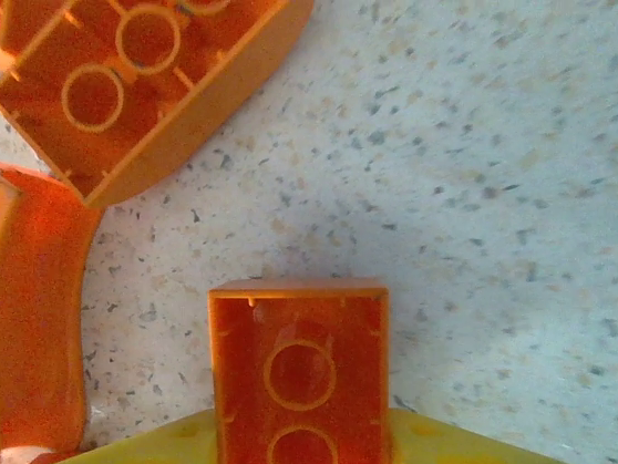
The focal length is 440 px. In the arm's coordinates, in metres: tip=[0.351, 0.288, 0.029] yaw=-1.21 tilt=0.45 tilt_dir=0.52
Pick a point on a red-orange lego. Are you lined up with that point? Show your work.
Red-orange lego: pixel (309, 445)
Going straight down, the gripper lands at: (303, 431)
Gap right in the picture ≈ 0.002 m
Gap up in the picture ≈ -0.002 m
Picture right, in the arm's axes = (cos(yaw), sin(yaw)) = (cos(-1.21), sin(-1.21)) = (0.353, -0.936)
Picture up, in the arm's axes = (-sin(yaw), cos(yaw)) = (0.936, 0.353)
Move = gap right · picture right + gap up · picture up = 0.002 · (0.353, -0.936) + (-0.002) · (0.936, 0.353) = (-0.001, -0.003) m
Goal = tip + move = (0.351, 0.288) + (-0.001, -0.003) = (0.350, 0.285) m
Distance to move = √((-0.001)² + (-0.003)²) = 0.003 m
Lined up (within 0.02 m)? 0.003 < 0.02, so yes
